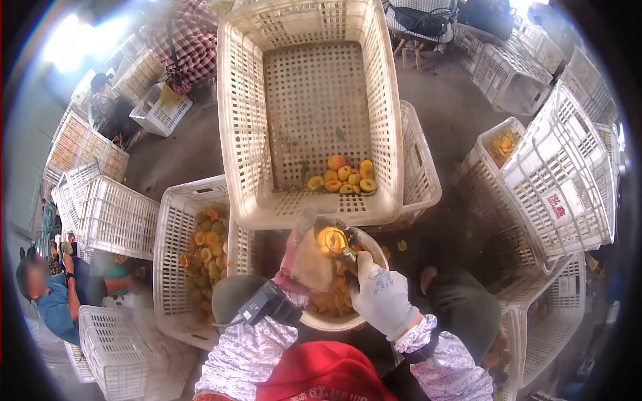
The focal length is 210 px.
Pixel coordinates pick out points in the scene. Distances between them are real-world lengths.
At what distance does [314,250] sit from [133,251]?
0.847m

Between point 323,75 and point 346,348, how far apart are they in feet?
2.442

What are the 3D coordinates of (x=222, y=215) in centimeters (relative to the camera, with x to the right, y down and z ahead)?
(-36.8, 1.7, 71.8)

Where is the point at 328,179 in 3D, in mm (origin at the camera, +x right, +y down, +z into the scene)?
(27, -95, 608)

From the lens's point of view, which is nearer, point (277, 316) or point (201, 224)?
point (277, 316)

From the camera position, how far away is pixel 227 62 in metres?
0.324

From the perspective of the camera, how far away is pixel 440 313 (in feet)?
0.940

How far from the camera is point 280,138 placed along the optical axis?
2.030ft

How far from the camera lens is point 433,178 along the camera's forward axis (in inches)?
17.86

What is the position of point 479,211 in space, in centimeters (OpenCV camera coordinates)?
(58.4, 0.0, 58.9)

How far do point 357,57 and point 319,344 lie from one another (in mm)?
784

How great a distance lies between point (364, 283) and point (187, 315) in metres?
0.707

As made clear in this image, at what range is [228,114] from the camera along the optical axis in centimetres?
36.9

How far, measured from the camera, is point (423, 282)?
0.564 m

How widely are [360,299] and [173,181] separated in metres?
1.159

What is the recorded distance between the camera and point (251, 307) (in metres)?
0.245

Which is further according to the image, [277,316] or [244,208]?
[244,208]

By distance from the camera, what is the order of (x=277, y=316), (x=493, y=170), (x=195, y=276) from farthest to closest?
(x=195, y=276), (x=493, y=170), (x=277, y=316)

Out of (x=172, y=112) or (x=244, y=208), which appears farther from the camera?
(x=172, y=112)

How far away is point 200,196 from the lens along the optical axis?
0.639 m

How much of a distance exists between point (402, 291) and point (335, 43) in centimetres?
67.2

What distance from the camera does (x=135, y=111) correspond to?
3.136ft

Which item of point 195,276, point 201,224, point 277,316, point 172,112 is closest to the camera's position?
point 277,316
